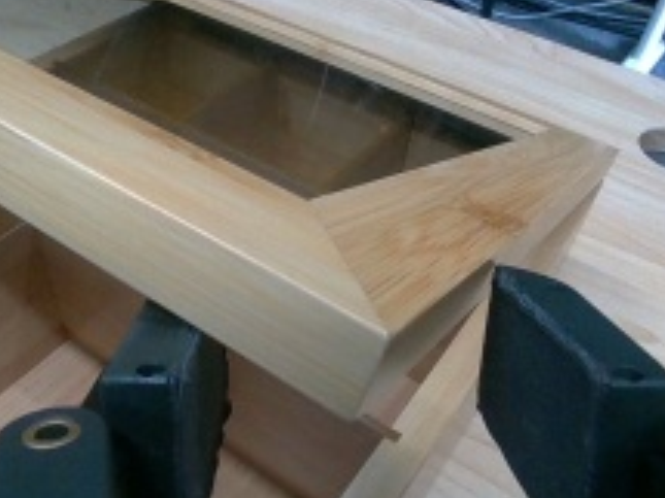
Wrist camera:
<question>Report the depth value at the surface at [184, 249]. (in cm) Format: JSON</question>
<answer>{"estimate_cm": 8.0}</answer>
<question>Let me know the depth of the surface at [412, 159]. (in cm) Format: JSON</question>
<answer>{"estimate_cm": 28.7}</answer>
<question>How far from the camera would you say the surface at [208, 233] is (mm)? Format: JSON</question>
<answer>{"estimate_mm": 79}</answer>
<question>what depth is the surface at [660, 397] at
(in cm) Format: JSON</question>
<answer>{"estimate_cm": 6.9}</answer>
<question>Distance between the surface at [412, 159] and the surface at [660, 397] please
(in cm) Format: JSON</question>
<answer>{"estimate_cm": 22.4}</answer>
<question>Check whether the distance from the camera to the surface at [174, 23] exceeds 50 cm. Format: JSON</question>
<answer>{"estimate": false}</answer>
